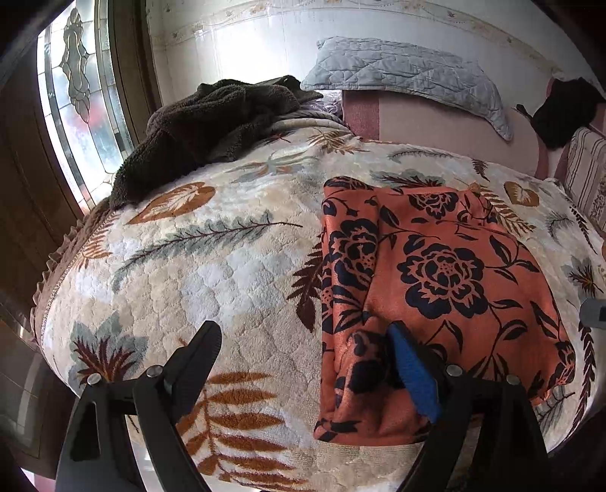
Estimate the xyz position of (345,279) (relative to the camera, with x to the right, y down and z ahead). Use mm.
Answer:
(28, 12, 146)

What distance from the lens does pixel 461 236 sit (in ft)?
0.561

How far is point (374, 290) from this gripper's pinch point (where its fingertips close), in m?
0.051

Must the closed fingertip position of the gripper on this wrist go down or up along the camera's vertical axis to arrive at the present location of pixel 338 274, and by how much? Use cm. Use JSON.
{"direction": "up", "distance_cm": 2.6}

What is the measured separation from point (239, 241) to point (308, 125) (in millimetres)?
454

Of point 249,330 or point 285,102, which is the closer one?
point 249,330

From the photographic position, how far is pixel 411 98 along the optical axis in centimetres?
47.7

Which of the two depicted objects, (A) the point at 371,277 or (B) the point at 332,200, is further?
(B) the point at 332,200

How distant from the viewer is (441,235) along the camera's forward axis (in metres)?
0.177

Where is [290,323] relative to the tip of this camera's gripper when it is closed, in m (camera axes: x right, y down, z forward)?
(-0.009, 0.016, 0.051)

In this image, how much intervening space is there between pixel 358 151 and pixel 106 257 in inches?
20.16

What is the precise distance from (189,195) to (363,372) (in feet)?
1.227

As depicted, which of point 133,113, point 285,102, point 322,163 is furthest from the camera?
point 133,113

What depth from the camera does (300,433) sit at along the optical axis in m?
0.124

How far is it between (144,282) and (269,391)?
0.181 m

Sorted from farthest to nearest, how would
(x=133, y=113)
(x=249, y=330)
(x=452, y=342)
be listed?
1. (x=133, y=113)
2. (x=249, y=330)
3. (x=452, y=342)

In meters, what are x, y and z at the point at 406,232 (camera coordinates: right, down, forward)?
(0.090, -0.024, 0.185)

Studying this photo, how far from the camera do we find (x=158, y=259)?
9.52 inches

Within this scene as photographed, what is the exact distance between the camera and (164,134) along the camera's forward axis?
34.2 cm

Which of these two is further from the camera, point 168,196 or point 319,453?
point 168,196

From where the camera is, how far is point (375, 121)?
0.554 meters

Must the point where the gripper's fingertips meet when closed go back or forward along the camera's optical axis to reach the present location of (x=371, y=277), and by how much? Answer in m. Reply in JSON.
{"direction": "forward", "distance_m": 0.021}

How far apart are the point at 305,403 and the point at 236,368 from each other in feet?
0.186

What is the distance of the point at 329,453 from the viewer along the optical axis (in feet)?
0.377

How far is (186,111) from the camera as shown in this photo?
14.34 inches

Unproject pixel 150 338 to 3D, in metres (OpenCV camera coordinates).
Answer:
(-0.138, 0.072, 0.170)

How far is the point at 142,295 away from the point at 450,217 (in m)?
0.349
